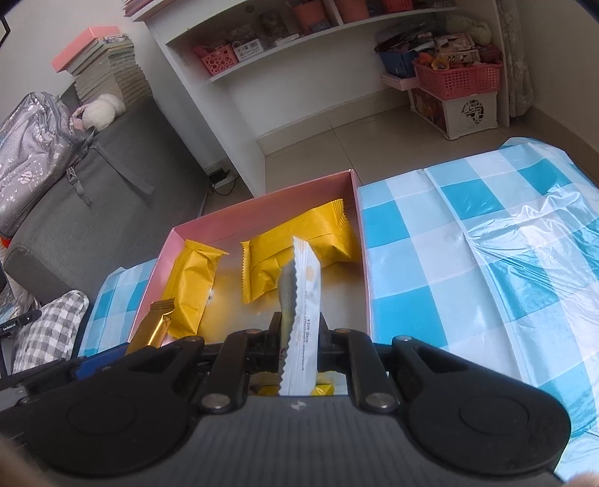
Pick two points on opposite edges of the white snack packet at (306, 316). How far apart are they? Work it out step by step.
Physical size ≈ 1.4 cm
Edge pixels: (282, 316), (320, 316)
Size in the image = 320 − 282 = 38 px
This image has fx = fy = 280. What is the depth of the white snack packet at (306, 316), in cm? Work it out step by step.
Depth = focal length × physical size ÷ size in the image = 280 × 1.4 ÷ 38 = 10.3 cm
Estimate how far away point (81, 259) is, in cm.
44.3
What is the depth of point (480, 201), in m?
0.235
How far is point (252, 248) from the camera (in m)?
0.269
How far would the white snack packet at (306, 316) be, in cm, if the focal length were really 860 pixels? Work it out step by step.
Depth = focal length × physical size ÷ size in the image = 860 × 1.4 ÷ 38 = 31.7 cm
